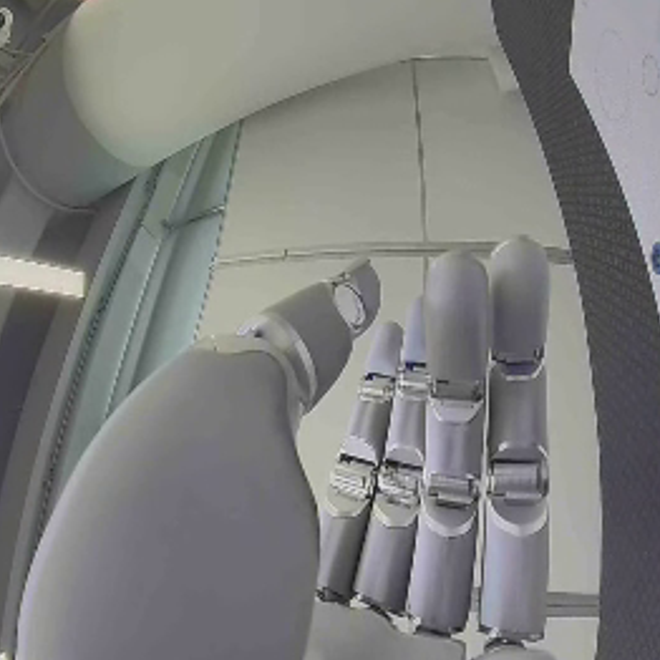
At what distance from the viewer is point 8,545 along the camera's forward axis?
3.698 feet

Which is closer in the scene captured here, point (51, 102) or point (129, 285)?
point (51, 102)

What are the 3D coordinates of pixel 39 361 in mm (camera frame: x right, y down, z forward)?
(-1611, 76, 1468)

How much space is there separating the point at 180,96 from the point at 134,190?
67.4 centimetres

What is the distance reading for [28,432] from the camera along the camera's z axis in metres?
1.325

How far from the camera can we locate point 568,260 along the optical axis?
97.9cm

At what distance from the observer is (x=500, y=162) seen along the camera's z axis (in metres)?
1.161

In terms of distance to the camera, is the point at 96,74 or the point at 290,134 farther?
the point at 290,134

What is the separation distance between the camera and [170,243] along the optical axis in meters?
1.954

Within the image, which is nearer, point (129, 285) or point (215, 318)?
point (215, 318)

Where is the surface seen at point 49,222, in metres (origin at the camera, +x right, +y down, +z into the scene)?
(-1.547, -0.559, 1.508)

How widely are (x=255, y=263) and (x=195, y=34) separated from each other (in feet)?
2.469

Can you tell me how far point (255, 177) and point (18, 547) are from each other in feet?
6.417

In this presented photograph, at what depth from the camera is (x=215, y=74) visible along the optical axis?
1.183 meters

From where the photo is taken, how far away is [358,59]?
1.168 m

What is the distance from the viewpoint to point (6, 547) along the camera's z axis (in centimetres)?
112.7

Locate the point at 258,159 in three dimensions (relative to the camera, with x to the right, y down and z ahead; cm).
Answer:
(-32.3, -65.4, 155.0)

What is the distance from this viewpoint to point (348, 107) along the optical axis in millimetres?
1468

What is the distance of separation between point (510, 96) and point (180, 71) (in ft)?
4.265

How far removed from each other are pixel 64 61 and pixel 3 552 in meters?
1.989

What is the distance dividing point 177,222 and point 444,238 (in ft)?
5.260
